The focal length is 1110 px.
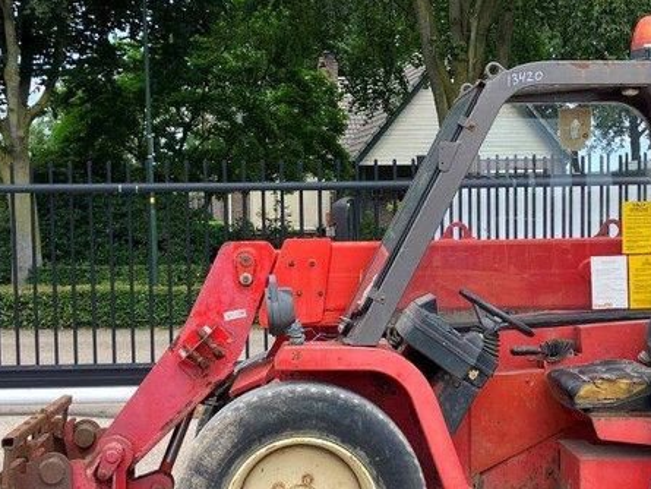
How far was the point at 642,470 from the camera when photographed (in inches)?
172

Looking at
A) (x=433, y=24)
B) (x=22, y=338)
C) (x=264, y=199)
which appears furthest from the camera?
(x=433, y=24)

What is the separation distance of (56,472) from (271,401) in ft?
3.04

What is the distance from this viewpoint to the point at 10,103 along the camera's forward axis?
19716 mm

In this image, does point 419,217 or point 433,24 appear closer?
point 419,217

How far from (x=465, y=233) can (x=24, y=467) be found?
7.46ft

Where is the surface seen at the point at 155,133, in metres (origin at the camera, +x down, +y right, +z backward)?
(-2.31, -3.55, -23.65)

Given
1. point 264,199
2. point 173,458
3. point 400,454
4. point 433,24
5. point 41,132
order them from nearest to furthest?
point 400,454, point 173,458, point 264,199, point 433,24, point 41,132

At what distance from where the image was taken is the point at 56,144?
26.1 metres

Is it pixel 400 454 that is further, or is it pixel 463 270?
pixel 463 270

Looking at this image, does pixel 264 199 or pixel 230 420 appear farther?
pixel 264 199

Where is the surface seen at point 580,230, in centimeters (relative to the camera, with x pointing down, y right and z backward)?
(-7, 130, -557)

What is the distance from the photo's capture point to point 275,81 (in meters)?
24.7

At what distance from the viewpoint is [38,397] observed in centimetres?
913

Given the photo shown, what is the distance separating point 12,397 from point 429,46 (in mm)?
9777

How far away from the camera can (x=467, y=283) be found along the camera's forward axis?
516cm

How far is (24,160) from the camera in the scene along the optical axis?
20.0 m

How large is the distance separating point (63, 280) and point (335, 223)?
6.46 metres

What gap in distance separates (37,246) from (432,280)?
6.14m

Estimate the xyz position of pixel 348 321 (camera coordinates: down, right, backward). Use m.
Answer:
(0.33, 0.10, -4.67)

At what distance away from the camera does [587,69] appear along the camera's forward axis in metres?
4.48

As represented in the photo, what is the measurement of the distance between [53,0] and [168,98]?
17.6 feet

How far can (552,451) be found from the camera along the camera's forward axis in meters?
4.74
